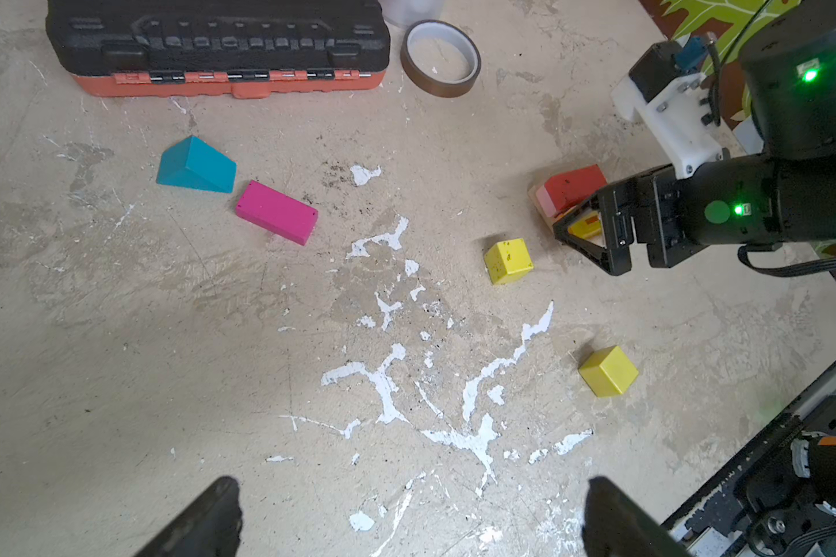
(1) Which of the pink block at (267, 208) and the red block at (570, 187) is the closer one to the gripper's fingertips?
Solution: the pink block
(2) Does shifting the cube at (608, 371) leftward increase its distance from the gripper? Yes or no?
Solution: no
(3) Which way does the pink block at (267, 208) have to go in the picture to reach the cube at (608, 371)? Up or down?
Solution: down
